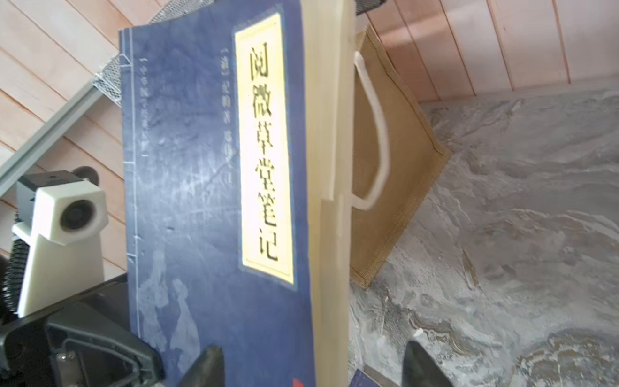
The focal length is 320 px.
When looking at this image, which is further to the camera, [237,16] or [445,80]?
[445,80]

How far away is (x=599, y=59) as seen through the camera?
433 millimetres

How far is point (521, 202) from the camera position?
0.392 meters

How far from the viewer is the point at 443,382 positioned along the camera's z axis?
7.6 centimetres

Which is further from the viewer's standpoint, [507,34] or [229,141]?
[507,34]

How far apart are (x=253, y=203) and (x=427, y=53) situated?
566 millimetres

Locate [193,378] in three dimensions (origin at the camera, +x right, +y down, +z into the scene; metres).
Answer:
(-0.029, 0.042, 0.080)

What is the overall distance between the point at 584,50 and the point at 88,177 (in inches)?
24.13

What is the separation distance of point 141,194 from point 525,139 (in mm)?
481

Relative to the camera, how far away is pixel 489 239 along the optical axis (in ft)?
1.284

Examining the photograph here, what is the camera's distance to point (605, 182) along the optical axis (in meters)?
0.342

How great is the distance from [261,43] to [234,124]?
34 millimetres

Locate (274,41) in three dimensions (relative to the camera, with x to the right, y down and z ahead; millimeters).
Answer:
(-13, -54, 118)

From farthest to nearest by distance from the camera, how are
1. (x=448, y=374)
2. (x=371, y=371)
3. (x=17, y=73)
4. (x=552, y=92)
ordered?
(x=17, y=73) → (x=552, y=92) → (x=371, y=371) → (x=448, y=374)

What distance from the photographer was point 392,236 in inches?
19.12

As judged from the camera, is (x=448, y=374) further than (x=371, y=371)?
No

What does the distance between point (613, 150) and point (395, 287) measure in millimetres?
297

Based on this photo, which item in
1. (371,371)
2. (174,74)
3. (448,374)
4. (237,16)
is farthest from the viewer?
(371,371)

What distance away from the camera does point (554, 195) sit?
370 millimetres

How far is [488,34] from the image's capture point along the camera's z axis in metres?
0.496

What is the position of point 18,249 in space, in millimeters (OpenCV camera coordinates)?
(-178, 32, 197)

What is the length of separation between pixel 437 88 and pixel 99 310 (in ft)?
2.073

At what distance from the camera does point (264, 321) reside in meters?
0.141
